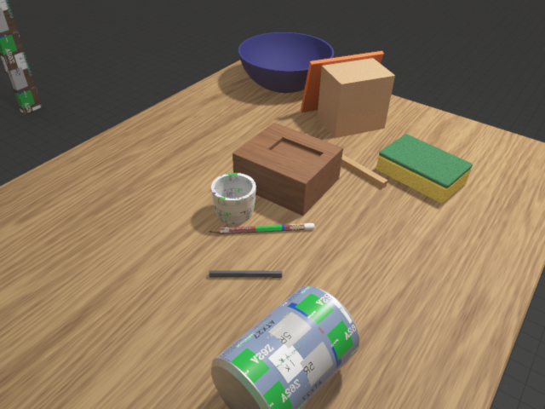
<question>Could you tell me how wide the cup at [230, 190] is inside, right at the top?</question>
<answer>~4.6 cm</answer>
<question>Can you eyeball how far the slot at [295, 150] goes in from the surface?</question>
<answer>~0.6 cm</answer>
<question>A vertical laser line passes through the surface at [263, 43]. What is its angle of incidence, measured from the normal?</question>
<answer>~74 deg</answer>
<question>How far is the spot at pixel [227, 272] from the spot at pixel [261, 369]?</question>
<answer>~17.2 cm</answer>
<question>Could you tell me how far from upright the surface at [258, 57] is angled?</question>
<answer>~34 deg</answer>
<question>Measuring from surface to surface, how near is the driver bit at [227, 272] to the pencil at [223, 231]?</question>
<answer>~5.8 cm</answer>
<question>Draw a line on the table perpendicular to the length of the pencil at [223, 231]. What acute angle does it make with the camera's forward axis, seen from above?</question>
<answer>~5 deg</answer>
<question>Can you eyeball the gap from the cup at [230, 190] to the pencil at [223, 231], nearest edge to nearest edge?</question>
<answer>~0.9 cm</answer>
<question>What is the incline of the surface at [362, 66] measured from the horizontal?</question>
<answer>~0 deg</answer>
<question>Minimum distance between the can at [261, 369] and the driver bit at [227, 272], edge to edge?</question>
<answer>~6.2 cm</answer>
